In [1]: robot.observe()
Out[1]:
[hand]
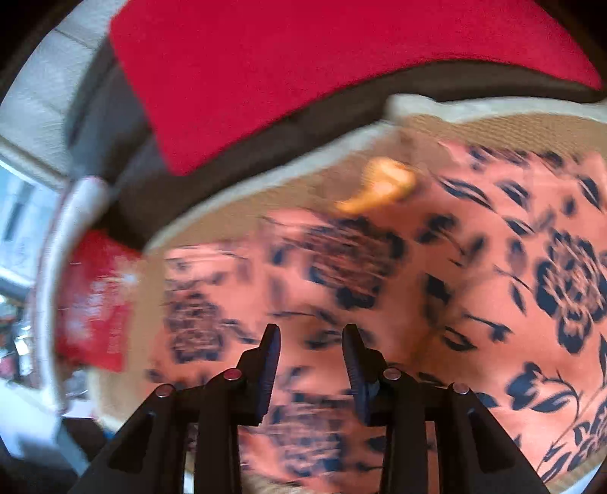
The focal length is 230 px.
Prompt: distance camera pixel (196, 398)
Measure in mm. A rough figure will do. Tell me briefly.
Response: Pixel (196, 398) has a depth from the camera of 64 mm.

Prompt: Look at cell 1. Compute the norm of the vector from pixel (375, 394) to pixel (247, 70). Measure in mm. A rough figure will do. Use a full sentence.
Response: A string stretched from pixel (375, 394) to pixel (247, 70) would measure 321 mm.

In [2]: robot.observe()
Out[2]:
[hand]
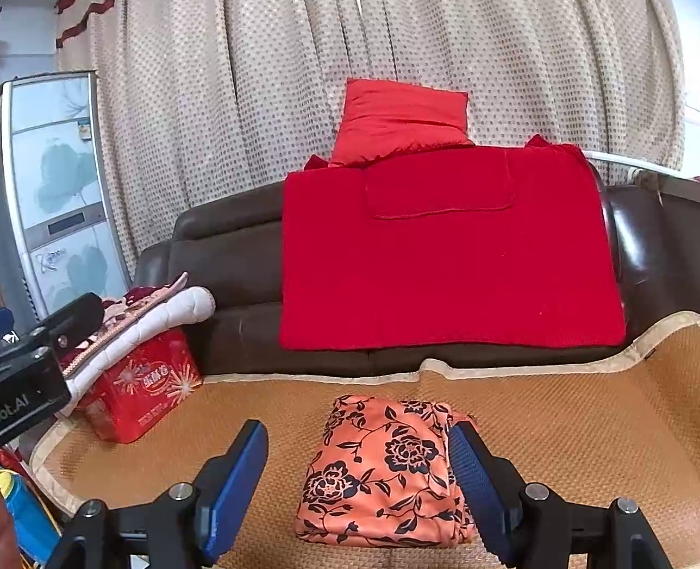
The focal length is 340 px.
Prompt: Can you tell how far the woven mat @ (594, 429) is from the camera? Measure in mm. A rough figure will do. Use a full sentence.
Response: From the viewpoint of this photo, the woven mat @ (594, 429) is 419 mm away.

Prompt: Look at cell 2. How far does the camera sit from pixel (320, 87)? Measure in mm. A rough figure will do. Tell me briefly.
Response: The distance between the lens and pixel (320, 87) is 1054 mm.

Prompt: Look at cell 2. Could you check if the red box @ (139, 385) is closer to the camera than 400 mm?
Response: no

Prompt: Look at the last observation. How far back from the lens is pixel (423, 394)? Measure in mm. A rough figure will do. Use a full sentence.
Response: From where the picture was taken, pixel (423, 394) is about 609 mm away.

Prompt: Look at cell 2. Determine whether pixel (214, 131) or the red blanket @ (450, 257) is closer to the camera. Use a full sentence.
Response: From the camera's viewpoint, the closer of pixel (214, 131) and the red blanket @ (450, 257) is the red blanket @ (450, 257).

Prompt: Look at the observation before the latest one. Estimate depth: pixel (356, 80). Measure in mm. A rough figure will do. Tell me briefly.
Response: The distance from the camera to pixel (356, 80) is 204 mm.

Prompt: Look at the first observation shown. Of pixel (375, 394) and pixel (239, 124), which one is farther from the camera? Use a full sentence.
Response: Comparing pixel (375, 394) and pixel (239, 124), the more distant object is pixel (239, 124).

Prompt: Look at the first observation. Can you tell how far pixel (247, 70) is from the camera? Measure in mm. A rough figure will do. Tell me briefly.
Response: The camera depth at pixel (247, 70) is 202 mm.

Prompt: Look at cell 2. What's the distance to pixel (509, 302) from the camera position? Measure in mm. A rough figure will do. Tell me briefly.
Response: The photo places pixel (509, 302) at a depth of 713 mm.

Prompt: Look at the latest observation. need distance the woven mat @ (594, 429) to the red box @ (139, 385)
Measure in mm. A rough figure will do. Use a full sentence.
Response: The distance from the woven mat @ (594, 429) to the red box @ (139, 385) is 933 mm.

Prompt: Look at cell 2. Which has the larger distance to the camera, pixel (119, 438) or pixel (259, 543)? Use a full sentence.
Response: Measured from the camera, the farther of pixel (119, 438) and pixel (259, 543) is pixel (119, 438).

